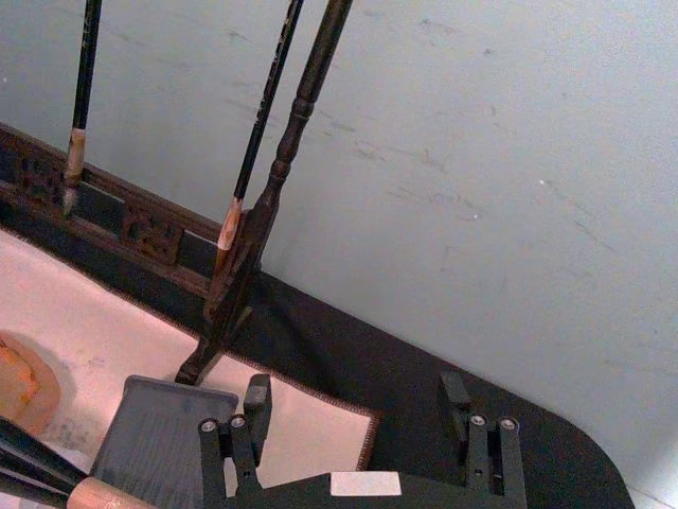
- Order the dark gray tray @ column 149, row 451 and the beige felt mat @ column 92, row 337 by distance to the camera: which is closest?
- The dark gray tray
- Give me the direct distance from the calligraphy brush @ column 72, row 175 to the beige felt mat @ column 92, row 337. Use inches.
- 4.6 inches
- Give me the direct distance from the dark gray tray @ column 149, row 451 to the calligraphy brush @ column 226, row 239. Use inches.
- 5.2 inches
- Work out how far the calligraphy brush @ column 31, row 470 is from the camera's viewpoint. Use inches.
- 6.6 inches
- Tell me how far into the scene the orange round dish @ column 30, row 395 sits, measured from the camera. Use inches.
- 9.2 inches
